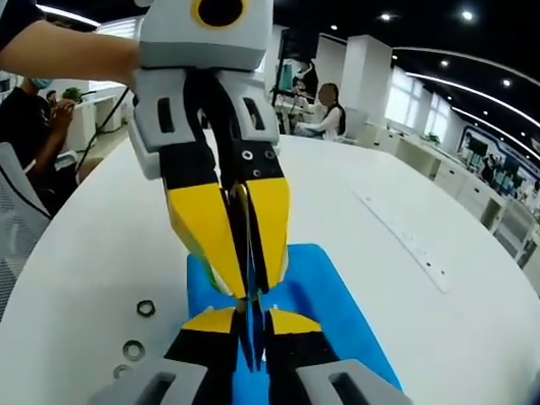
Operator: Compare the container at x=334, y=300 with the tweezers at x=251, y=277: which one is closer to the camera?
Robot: The tweezers, I think.
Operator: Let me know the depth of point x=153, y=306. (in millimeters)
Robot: Maybe 161 millimeters.
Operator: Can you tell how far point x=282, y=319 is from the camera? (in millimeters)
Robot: Point x=282, y=319 sits about 91 millimeters away.
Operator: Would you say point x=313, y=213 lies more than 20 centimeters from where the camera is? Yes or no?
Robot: yes
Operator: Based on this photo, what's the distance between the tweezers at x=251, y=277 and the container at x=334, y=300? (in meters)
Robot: ~0.112 meters
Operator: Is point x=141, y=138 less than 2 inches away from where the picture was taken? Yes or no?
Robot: no
